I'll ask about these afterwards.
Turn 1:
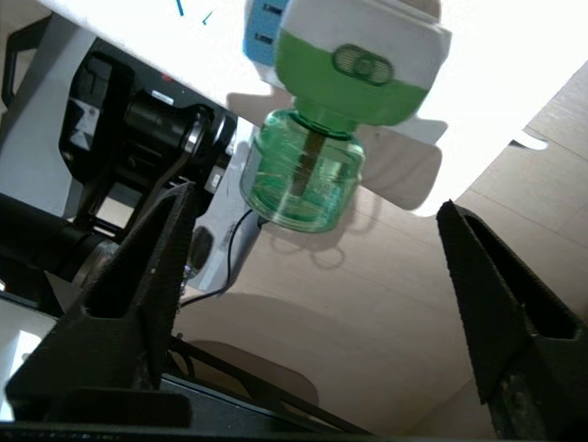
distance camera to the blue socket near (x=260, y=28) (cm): 18.7
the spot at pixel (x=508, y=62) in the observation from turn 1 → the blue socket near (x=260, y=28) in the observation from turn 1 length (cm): 13.1
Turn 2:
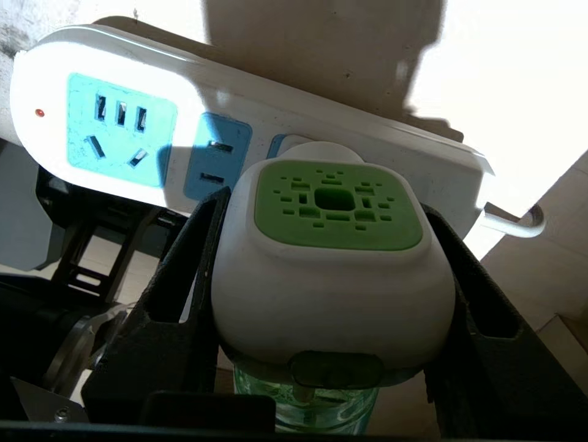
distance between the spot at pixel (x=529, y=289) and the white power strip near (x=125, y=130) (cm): 136.1
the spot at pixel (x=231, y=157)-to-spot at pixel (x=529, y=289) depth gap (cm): 108.3
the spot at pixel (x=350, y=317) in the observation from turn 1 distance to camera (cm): 143.3
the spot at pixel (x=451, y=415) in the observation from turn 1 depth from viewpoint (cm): 155.5
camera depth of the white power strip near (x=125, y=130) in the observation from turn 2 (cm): 14.7
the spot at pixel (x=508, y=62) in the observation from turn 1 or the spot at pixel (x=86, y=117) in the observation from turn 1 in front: spot at pixel (x=508, y=62) in the observation from turn 1
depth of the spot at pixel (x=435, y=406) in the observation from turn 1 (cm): 164.6
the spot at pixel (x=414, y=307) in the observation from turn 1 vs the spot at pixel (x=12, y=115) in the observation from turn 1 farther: spot at pixel (x=414, y=307) in the observation from turn 1
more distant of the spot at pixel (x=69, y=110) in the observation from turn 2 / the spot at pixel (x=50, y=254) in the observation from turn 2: spot at pixel (x=50, y=254) in the observation from turn 2
